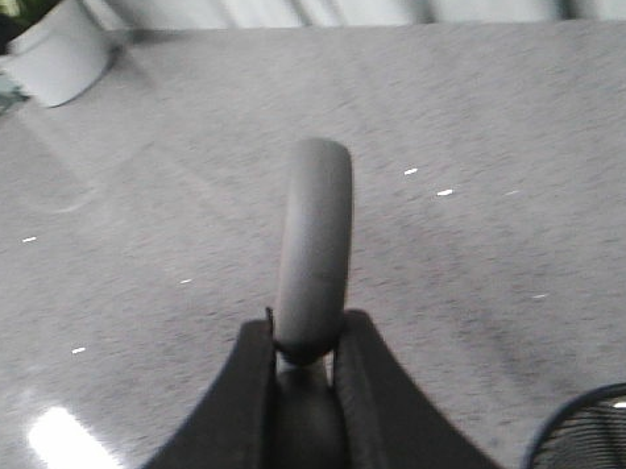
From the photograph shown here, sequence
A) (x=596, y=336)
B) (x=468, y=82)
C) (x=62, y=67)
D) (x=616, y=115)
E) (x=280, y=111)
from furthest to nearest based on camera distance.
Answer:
(x=62, y=67) → (x=280, y=111) → (x=468, y=82) → (x=616, y=115) → (x=596, y=336)

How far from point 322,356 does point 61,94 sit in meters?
1.04

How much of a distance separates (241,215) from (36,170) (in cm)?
46.1

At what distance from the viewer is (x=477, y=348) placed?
15.99 inches

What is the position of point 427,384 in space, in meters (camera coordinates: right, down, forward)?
(0.071, 0.092, 0.407)

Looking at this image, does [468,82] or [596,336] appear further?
[468,82]

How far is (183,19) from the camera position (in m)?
1.00

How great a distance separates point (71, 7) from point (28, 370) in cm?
61.9

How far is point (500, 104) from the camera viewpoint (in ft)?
1.78

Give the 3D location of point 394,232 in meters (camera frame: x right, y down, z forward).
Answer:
(0.064, -0.002, 0.505)

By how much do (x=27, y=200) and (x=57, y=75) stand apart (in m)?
0.24

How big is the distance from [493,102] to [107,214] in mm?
446

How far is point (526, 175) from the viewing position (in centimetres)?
47.7

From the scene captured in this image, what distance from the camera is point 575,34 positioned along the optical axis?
554 mm

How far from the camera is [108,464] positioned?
0.49 m

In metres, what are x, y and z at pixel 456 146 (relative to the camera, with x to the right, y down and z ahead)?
(0.119, -0.073, 0.534)

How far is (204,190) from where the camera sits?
0.68m

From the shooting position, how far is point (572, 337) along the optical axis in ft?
1.25

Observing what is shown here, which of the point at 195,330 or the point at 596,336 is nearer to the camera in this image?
the point at 596,336

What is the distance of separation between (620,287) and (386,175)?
21.8cm

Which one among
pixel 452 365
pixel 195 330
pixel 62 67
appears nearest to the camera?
pixel 452 365

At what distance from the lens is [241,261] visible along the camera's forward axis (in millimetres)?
570

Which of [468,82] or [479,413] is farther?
[468,82]
